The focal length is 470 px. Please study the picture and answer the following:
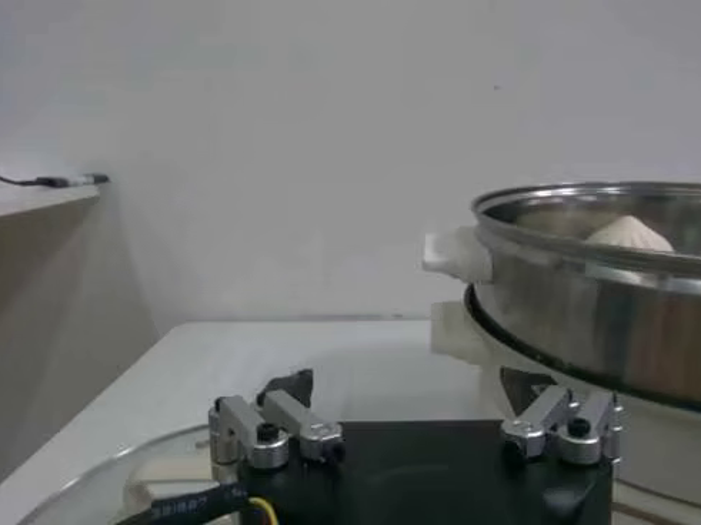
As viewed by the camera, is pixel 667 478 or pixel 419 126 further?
pixel 419 126

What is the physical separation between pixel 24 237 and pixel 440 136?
62.7cm

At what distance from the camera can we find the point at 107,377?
778 mm

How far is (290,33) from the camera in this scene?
2.013ft

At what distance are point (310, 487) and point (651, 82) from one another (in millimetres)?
665

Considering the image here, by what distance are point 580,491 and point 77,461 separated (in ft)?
1.443

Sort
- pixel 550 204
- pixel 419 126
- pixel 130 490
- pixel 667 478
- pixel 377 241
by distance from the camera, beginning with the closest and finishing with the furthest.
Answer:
pixel 667 478, pixel 130 490, pixel 550 204, pixel 419 126, pixel 377 241

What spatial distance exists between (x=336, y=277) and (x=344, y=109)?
0.780 ft

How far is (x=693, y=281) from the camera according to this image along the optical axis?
19.2 centimetres

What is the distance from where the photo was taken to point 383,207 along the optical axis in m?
0.663

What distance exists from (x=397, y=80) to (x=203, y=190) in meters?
0.311

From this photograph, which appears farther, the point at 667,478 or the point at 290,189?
the point at 290,189

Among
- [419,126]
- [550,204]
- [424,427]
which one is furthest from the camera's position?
[419,126]

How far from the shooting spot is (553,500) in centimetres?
12.8

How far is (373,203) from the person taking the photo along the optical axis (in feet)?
2.175

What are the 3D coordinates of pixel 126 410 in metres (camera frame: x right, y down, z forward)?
(-0.233, 0.154, 0.503)

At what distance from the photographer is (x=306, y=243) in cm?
68.9

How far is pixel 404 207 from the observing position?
0.660 m

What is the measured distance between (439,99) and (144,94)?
0.397 meters

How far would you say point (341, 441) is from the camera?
0.158 metres

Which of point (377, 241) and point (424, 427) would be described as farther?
point (377, 241)

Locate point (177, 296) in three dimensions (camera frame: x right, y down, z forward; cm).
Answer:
(-26.1, 5.1, 73.1)

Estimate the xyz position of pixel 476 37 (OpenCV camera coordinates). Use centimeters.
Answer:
(16.1, -28.7, 58.8)
